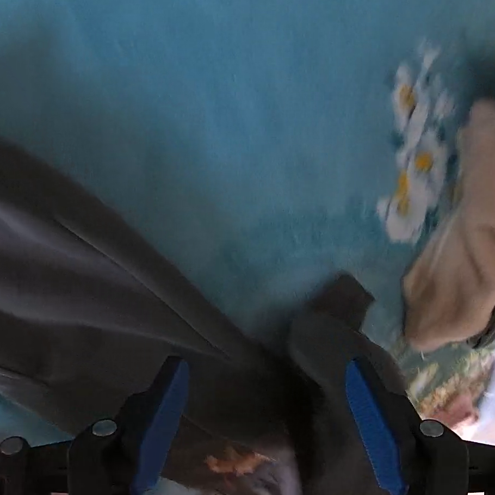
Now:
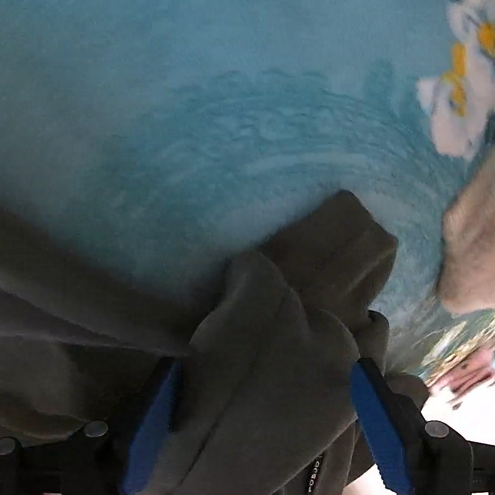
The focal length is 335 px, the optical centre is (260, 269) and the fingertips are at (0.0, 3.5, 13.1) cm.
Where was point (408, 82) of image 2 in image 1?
[371, 204]
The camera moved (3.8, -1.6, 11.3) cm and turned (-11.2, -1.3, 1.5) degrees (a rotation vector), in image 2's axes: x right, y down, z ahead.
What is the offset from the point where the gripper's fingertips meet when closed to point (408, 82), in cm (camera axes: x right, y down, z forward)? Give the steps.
In image 1: (371, 204)
Lens distortion: too large to triangulate
Depth by eye ≈ 11.2 cm
Right of the camera ≈ 6.0 cm
Down from the camera ≈ -7.7 cm
From the fingertips = (right, down, depth) − fingertips = (6.0, -7.7, 11.2) − (0.0, 3.5, 13.1) = (6.0, -11.2, -1.9) cm
Between the fingers? no
